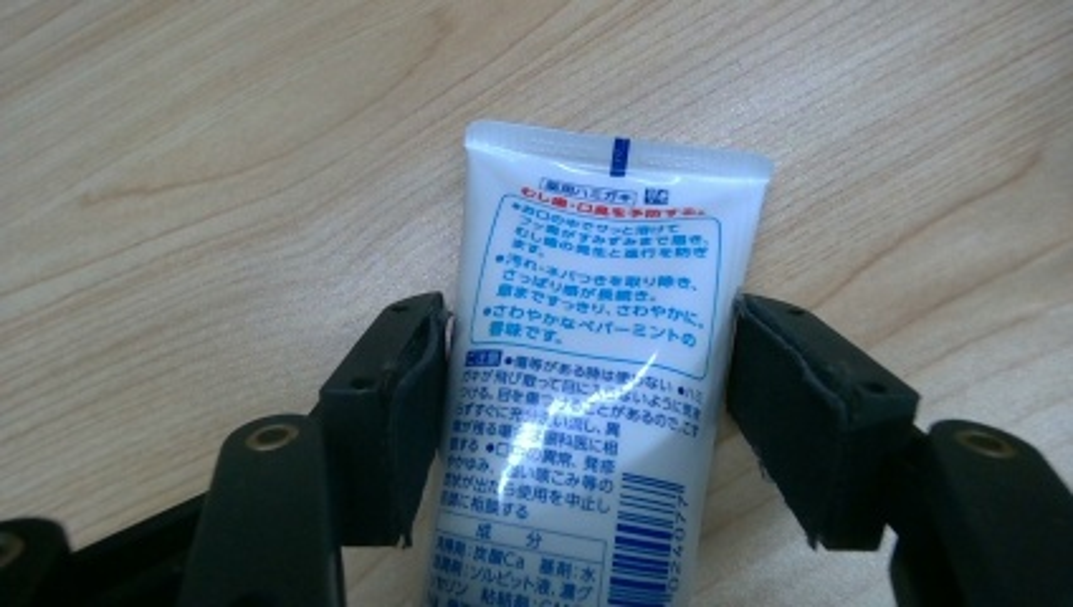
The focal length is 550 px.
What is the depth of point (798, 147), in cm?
11.6
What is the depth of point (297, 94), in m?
0.131
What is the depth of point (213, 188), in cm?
12.9
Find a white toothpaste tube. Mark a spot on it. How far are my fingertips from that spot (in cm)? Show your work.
Where the fingertips would meet: at (583, 340), depth ≈ 11.4 cm
White toothpaste tube: at (613, 221), depth ≈ 8.8 cm
Ahead = object depth - fingertip depth = 8.8 - 11.4 = -2.6 cm
Right of the fingertips ≈ 0.3 cm
Down from the fingertips ≈ -2.1 cm
Straight-line distance = √(ahead² + right² + down²) = √((-2.6)² + 0.3² + (-2.1)²) = 3.4 cm
